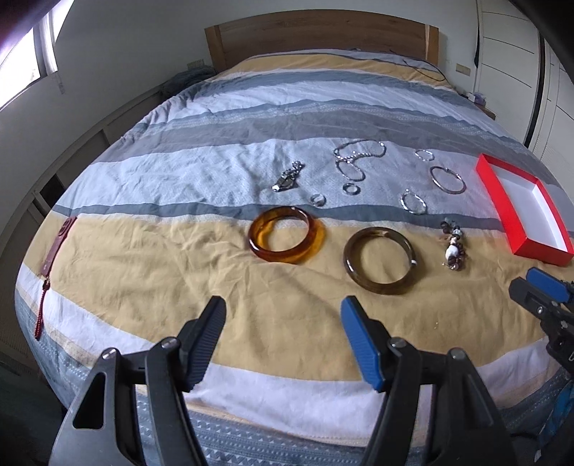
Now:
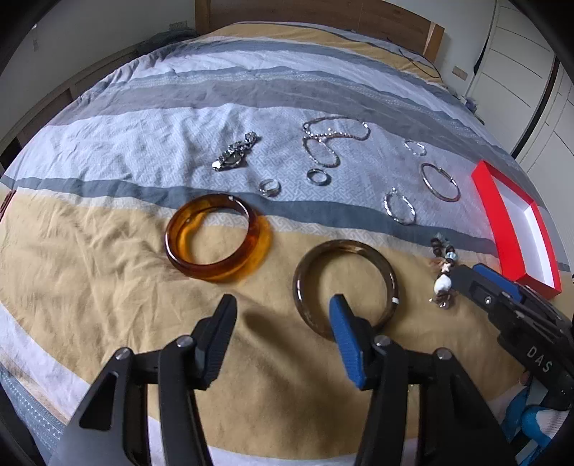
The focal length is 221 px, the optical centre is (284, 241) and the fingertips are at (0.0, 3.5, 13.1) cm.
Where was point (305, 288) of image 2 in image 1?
[352, 260]
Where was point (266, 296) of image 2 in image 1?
[326, 268]
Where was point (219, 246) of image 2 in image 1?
[289, 240]
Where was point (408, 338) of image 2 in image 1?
[427, 290]
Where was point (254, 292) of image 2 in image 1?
[317, 266]
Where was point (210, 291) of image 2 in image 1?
[287, 267]
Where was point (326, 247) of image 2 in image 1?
[362, 232]
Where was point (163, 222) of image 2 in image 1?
[243, 229]
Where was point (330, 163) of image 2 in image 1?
[358, 178]
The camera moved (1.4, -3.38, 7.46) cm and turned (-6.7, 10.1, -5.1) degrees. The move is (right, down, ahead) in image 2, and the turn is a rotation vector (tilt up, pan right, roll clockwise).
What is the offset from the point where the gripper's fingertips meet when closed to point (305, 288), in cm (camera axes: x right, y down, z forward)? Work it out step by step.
In image 1: (352, 260)
Lens distortion: small
Corrected for the turn = (352, 260) rotated by (6.7, -10.1, 5.1) degrees = (310, 238)
Disparity in y = 238 - 288 = -50 px
Pixels from centre = 238 - 241 = -3 px
Depth = (focal length · move down - pixels from centre · move ahead) / disparity = (221 · (-3.38) - (-3) · 7.46) / (-50) = (-746.98 - (-22.38)) / (-50) = -724.6 / (-50) = 14.5 cm
Right of the camera = (x - centre x) · depth / focal length = (305 - 284) · 14.5 / 221 = 1.4 cm
Down from the camera = (y - centre y) · depth / focal length = (288 - 241) · 14.5 / 221 = 3.1 cm
Offset = (right, down, depth) - fingertips = (1.4, 3.1, 14.5) - (0.0, 3.5, 13.1) = (1.4, -0.4, 1.4) cm
If I closed now, would that point be between the fingertips? maybe
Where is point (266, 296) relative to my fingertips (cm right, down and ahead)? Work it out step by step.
In image 1: (326, 268)
Lens distortion: small
Corrected for the turn = (326, 268) rotated by (6.7, -10.1, 5.1) degrees = (285, 244)
Disparity in y = 244 - 296 = -52 px
Pixels from centre = 244 - 241 = 3 px
Depth = (focal length · move down - pixels from centre · move ahead) / disparity = (221 · (-3.38) - 3 · 7.46) / (-52) = (-746.98 - 22.38) / (-52) = -769.36 / (-52) = 14.8 cm
Right of the camera = (x - centre x) · depth / focal length = (266 - 284) · 14.8 / 221 = -1.2 cm
Down from the camera = (y - centre y) · depth / focal length = (296 - 241) · 14.8 / 221 = 3.7 cm
Offset = (right, down, depth) - fingertips = (-1.2, 3.7, 14.8) - (0.0, 3.5, 13.1) = (-1.2, 0.2, 1.7) cm
If I closed now, would that point be between the fingertips? no
